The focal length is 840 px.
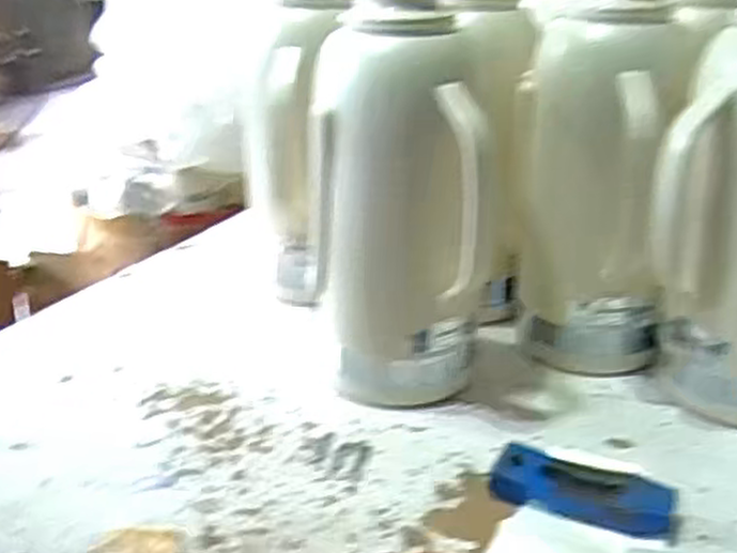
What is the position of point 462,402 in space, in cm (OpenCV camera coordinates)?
(8.9, 11.9, 78.9)

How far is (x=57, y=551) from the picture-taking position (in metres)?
0.60

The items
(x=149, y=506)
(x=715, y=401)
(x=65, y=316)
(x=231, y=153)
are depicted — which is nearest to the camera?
(x=149, y=506)

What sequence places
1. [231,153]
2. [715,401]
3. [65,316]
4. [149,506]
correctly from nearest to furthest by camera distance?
[149,506] → [715,401] → [65,316] → [231,153]

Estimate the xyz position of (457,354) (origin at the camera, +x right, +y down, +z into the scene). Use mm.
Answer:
(84, 74, 791)

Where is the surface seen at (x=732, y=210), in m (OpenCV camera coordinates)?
(0.301, -0.055, 0.688)

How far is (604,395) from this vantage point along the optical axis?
0.81m

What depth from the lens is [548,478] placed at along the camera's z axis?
651mm

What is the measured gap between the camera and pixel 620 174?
0.71 meters

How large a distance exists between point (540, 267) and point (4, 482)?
0.52m

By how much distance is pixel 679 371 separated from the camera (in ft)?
2.52

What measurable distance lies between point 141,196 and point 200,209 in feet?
0.39

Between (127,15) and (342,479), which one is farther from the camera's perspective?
(127,15)

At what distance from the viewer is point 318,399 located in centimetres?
80.1

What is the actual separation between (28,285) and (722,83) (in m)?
1.15

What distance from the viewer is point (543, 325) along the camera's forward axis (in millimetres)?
848

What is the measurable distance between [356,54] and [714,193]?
0.32 meters

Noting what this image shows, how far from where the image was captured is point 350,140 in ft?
2.31

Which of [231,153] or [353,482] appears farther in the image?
[231,153]

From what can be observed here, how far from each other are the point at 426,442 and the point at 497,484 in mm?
93

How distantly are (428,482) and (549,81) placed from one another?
37.6cm

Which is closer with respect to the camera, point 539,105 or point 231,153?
point 539,105

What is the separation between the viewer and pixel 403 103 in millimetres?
691
